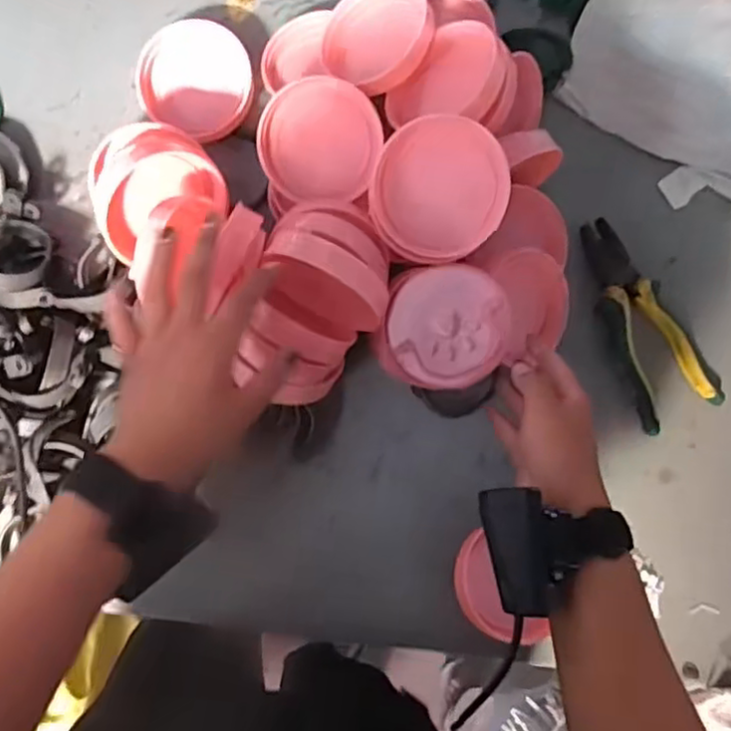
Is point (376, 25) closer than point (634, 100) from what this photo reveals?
Yes

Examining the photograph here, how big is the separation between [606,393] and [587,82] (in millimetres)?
290

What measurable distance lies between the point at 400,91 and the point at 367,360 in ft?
0.729

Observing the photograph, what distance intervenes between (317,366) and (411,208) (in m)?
0.137

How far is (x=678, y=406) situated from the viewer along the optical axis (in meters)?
0.607

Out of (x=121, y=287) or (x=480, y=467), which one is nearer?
(x=121, y=287)

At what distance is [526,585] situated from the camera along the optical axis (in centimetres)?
37.7

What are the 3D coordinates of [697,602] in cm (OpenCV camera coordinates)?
(29.1, 20.7, 59.1)

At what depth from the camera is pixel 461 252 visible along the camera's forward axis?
501mm

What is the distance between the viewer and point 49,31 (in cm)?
59.2

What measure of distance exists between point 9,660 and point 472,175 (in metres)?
0.403

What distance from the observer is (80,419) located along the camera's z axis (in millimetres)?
521

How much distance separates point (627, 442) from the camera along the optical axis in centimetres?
59.9

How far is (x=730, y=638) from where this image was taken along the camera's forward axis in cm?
59.5

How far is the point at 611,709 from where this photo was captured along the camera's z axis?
35.2 centimetres

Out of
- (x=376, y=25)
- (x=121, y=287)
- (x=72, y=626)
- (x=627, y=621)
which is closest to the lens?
(x=72, y=626)

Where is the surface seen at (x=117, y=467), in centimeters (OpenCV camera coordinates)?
(-12.9, 5.3, 35.0)

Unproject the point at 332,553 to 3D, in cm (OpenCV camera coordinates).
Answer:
(-2.8, 15.8, 57.0)

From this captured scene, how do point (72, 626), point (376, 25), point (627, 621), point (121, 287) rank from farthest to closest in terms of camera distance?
point (376, 25) > point (121, 287) > point (627, 621) > point (72, 626)

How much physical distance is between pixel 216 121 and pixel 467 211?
0.251m

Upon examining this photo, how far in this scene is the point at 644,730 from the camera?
0.343m

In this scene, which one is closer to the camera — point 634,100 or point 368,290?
point 368,290

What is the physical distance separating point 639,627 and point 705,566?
274 millimetres
